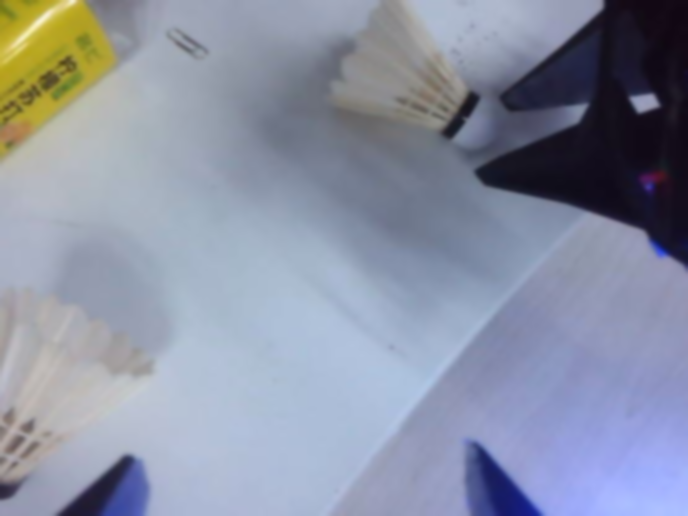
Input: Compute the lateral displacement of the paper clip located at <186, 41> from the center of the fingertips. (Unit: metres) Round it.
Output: left 0.09
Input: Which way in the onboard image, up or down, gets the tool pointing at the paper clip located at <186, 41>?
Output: up
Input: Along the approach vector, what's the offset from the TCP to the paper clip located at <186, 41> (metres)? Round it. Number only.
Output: 0.27
